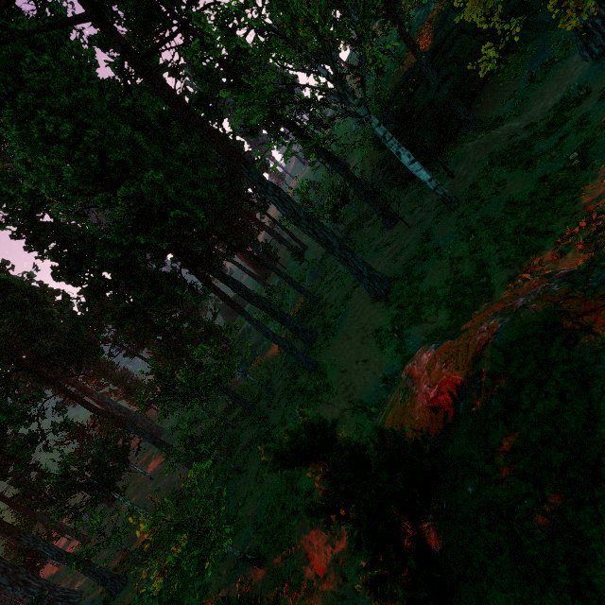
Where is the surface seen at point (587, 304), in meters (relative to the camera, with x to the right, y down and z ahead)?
(4.03, 0.03, 4.27)

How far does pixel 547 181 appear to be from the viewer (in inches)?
519

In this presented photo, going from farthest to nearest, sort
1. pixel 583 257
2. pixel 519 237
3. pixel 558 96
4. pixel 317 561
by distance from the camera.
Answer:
pixel 558 96 > pixel 519 237 > pixel 317 561 > pixel 583 257

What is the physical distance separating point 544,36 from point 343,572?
3461cm

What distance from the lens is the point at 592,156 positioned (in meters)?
12.1

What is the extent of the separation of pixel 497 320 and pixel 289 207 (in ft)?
42.0

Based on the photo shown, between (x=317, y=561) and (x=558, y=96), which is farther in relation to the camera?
(x=558, y=96)

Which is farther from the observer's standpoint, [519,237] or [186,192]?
[186,192]

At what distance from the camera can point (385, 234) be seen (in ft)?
82.2

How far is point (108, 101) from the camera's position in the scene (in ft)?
50.9

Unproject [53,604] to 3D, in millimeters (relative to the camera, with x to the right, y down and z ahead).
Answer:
(-19917, 24150, 24188)

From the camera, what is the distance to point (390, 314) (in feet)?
54.4

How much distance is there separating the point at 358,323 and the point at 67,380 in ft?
133

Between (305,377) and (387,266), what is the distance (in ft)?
30.5

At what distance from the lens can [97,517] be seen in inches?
812

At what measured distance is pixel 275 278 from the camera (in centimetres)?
5150

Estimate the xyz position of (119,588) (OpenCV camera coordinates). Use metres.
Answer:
(-12.96, 20.27, 21.44)

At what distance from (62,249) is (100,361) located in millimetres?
48970

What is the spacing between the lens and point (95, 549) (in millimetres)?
21594

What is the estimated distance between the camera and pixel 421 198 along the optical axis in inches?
971

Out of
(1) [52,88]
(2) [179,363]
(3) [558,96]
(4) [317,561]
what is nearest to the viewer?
(4) [317,561]

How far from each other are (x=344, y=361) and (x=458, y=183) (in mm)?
13698

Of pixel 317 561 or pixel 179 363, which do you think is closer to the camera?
pixel 317 561
